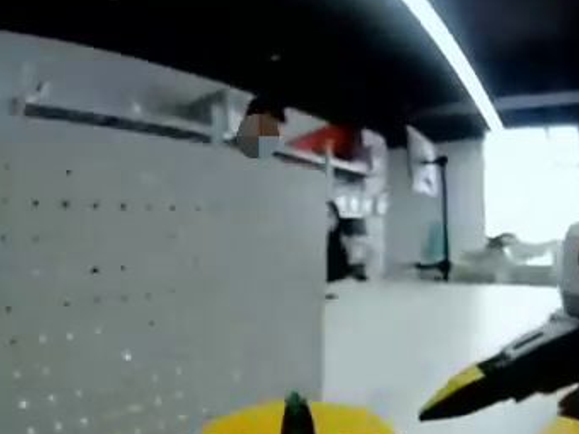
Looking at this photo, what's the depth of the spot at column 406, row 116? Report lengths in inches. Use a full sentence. In this image, the depth of the spot at column 406, row 116 is roughly 198.2 in.
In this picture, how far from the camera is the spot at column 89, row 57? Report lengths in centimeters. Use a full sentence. The spot at column 89, row 57 lies at roughly 243.1 cm from the camera.
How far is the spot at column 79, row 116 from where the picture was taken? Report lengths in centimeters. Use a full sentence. The camera sees the spot at column 79, row 116 at a depth of 201.3 cm.
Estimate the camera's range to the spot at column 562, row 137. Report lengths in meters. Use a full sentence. Seen from the camera, the spot at column 562, row 137 lies at a depth of 3.990 m.
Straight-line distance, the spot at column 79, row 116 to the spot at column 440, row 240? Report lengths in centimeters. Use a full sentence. The distance from the spot at column 79, row 116 to the spot at column 440, row 240 is 240.1 cm.
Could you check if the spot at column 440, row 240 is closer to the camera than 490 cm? Yes.
